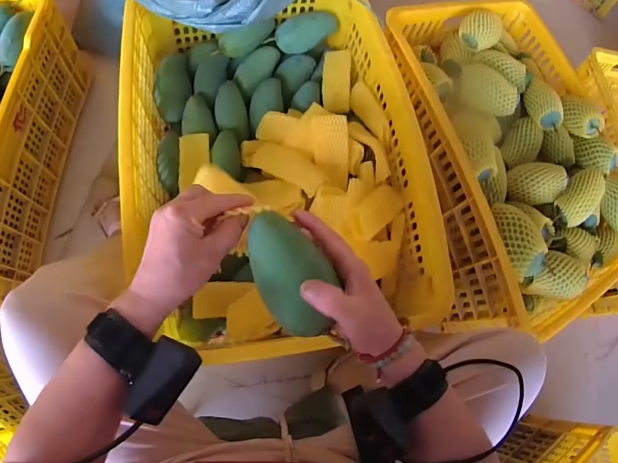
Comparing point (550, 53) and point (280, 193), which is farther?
point (550, 53)

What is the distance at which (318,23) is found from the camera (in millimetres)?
704

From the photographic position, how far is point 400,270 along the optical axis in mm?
652

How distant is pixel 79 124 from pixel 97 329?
2.269 feet

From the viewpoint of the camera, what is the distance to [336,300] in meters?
0.321

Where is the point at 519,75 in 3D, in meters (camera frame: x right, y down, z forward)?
(0.433, -0.284, 0.682)

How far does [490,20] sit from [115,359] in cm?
85.3

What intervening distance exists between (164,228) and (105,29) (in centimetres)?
67.9

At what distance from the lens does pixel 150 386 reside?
0.257m

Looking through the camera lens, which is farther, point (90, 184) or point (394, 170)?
point (90, 184)

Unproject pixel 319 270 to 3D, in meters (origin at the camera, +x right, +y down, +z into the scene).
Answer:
(0.009, 0.033, 0.338)

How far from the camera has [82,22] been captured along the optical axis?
0.753 metres

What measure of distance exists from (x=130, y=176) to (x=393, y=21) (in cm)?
50.4

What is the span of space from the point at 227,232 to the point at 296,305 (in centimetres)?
8.5

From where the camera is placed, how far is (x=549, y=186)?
2.055ft

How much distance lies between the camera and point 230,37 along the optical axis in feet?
2.119

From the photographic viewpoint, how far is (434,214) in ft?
1.809

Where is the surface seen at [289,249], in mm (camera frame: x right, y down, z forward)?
(-16, 15, 335)

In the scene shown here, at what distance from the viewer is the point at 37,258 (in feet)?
2.275

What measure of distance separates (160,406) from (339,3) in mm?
717
